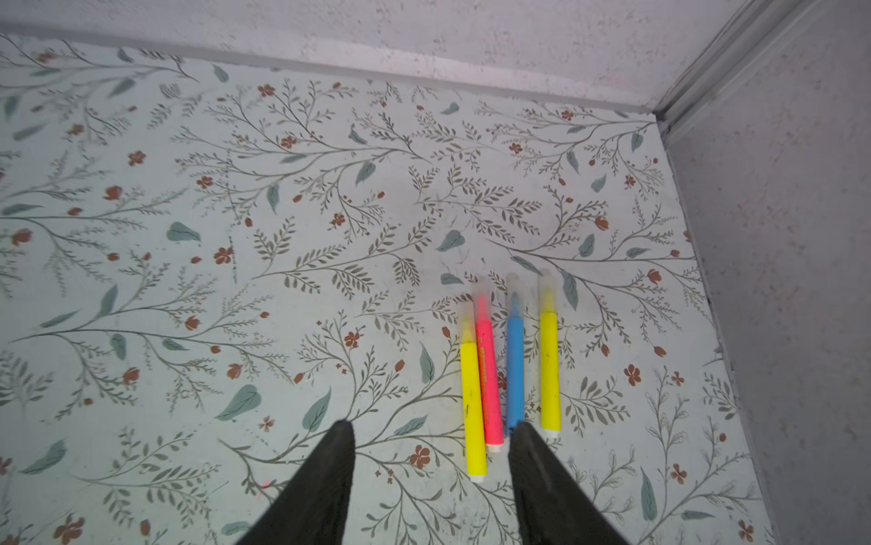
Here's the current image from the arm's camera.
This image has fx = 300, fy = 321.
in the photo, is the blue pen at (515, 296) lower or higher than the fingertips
Higher.
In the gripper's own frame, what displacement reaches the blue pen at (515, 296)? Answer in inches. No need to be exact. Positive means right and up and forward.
(3, -3, 7)
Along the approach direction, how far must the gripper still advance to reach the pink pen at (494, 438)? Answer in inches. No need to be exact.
4
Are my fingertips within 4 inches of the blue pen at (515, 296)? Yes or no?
No.
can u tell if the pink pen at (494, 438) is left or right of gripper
right
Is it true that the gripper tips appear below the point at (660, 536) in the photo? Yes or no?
No.
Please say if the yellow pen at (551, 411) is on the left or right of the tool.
right
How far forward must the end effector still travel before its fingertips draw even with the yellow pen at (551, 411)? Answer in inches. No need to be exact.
4
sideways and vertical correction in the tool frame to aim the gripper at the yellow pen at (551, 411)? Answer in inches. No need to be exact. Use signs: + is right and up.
(4, -5)
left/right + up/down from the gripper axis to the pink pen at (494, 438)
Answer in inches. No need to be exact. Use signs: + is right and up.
(2, -5)
